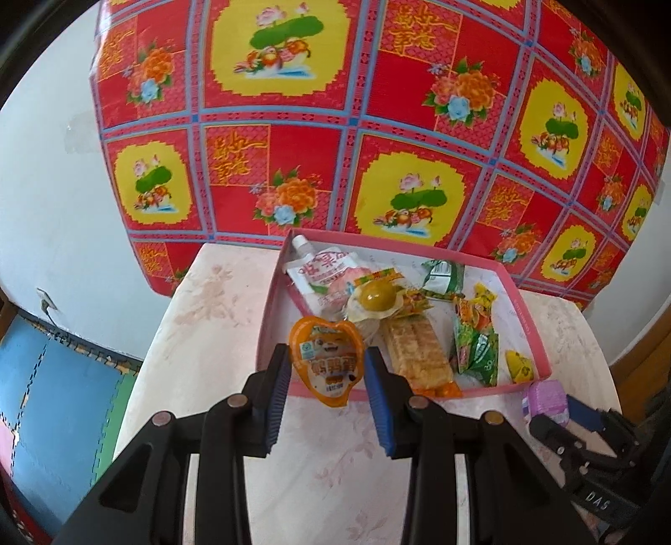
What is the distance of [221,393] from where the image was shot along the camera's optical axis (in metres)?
0.171

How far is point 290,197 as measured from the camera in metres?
0.250

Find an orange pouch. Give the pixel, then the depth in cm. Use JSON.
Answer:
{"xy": [328, 360], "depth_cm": 11.8}

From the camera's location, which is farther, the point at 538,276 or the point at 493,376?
the point at 538,276

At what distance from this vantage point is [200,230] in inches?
11.05

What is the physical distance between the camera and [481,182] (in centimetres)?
21.9

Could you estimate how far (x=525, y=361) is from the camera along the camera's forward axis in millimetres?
197

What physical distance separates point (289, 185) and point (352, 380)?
0.196 m

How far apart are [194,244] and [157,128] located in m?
0.155

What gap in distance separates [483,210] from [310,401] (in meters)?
0.265

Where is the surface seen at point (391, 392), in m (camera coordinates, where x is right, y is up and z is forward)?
(0.024, -0.038, 0.084)

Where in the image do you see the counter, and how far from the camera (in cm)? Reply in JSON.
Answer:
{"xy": [218, 302], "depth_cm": 23.0}

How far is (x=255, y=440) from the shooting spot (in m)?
0.064

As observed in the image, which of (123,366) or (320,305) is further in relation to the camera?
(123,366)

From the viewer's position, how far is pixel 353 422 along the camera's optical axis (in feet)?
0.561

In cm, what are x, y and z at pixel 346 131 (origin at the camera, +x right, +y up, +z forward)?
(1.9, 13.7, 19.9)

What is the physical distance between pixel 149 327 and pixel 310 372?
1.695 feet

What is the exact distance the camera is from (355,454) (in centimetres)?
15.3

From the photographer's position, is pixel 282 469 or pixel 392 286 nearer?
pixel 282 469
